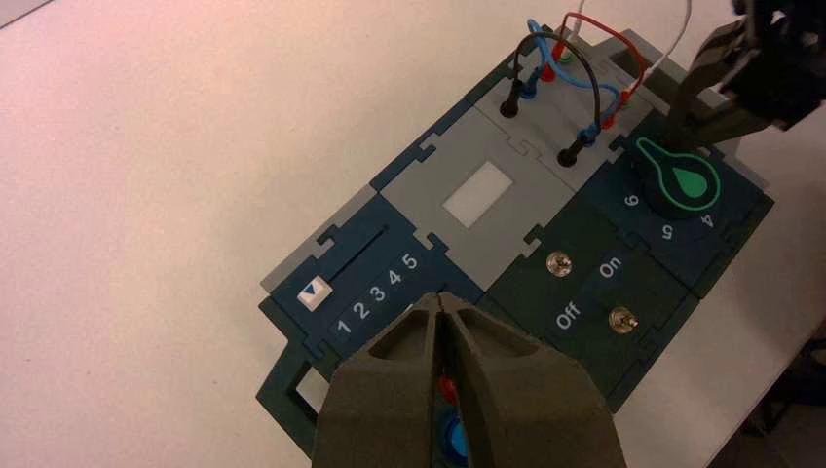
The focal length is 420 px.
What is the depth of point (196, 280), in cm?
36.4
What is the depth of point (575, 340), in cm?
27.4
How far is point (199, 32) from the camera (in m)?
0.43
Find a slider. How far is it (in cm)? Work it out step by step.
Pixel: (315, 292)
Edges: (303, 304), (325, 282)
Size in the image = √((325 - 303)² + (304 - 282)²) = 31 px
Physical size ≈ 2.0 cm
Depth = focal length × physical size / size in the image = 420 × 2.0 / 31 = 27.1 cm
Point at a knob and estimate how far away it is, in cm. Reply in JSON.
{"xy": [687, 182], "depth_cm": 28.5}
